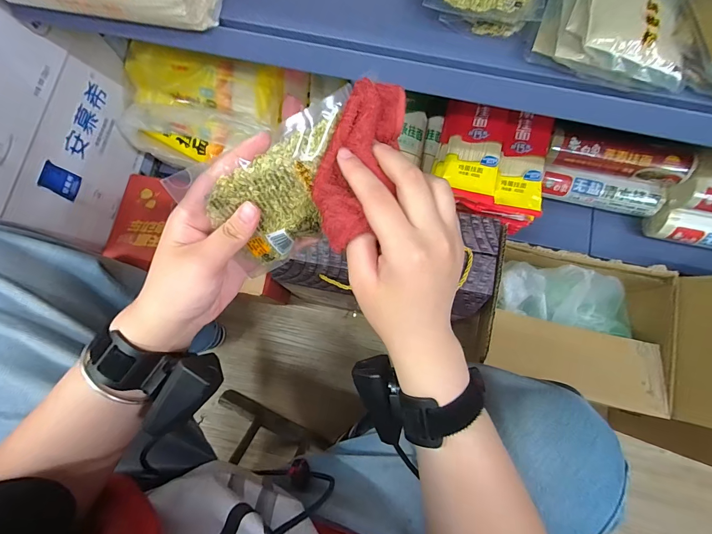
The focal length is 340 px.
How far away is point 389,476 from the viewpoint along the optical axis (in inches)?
13.17

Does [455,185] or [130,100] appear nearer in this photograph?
[455,185]

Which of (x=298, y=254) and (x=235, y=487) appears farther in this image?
(x=298, y=254)

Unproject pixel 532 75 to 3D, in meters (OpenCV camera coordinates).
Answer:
(0.187, -0.203, 0.363)

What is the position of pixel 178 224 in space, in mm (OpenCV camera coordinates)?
(-125, -30, 242)

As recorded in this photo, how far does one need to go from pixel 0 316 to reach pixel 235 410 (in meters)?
0.525

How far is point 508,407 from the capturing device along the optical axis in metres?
0.327

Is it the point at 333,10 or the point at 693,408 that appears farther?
the point at 693,408

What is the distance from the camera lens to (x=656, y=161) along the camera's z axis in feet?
2.034

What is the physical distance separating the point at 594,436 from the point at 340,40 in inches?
18.37

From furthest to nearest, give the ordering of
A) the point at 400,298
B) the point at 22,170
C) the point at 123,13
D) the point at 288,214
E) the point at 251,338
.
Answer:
the point at 251,338 > the point at 22,170 > the point at 123,13 > the point at 288,214 > the point at 400,298

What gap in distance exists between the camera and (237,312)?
81.6 cm

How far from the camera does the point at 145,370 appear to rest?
0.263m

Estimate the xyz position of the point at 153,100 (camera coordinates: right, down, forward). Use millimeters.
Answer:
(-355, -292, 601)

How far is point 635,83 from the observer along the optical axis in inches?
13.21

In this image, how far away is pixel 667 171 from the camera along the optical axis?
623 millimetres

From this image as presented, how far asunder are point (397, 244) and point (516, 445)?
21.6 centimetres

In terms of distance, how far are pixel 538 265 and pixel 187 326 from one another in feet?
1.976

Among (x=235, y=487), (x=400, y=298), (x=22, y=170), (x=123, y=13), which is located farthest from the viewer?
(x=22, y=170)

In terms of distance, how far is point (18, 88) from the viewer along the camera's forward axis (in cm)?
43.7

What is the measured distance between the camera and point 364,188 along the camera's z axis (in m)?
0.221

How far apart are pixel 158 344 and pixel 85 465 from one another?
0.115 meters

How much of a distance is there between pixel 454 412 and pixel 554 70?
0.350 metres
